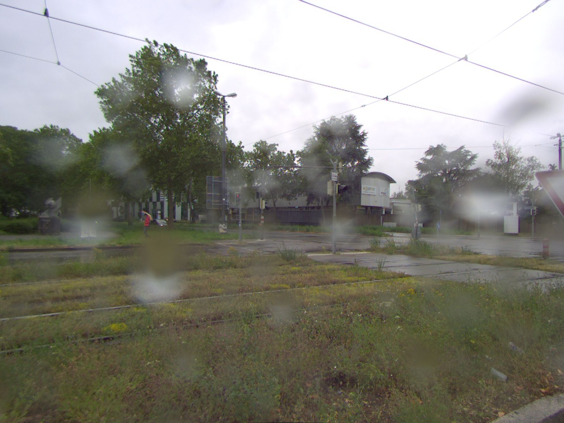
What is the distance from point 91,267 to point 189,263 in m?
2.41

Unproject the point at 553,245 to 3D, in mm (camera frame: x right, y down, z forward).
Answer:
(10239, 1230, 12759)

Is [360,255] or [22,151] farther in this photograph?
[22,151]

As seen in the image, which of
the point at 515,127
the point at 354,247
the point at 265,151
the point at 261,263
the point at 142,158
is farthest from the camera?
the point at 265,151

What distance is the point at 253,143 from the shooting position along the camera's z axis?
57.3m

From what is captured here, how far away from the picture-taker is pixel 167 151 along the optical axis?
33.7 meters

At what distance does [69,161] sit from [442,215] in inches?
2193

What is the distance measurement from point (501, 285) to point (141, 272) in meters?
7.74

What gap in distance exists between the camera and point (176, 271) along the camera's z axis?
8839mm

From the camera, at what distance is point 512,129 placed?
4.59 metres

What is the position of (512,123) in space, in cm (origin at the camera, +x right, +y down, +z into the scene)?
(312, -115, 461)

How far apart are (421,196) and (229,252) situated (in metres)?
44.7

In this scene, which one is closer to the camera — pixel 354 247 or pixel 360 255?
pixel 360 255

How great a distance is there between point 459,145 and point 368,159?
107ft

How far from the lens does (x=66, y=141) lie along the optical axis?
67.3 meters

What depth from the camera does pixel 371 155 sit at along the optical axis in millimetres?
56880

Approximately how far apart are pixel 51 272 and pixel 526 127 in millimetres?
9865

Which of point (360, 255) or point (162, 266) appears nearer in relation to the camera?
point (162, 266)

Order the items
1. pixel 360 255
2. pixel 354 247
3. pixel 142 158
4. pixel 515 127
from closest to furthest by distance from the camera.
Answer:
pixel 515 127
pixel 360 255
pixel 354 247
pixel 142 158

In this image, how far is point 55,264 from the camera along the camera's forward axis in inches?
344

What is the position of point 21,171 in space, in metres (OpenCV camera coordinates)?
(-31.97, -4.65, 43.61)

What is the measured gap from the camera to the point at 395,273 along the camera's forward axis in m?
8.83

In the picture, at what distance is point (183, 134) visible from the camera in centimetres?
3238
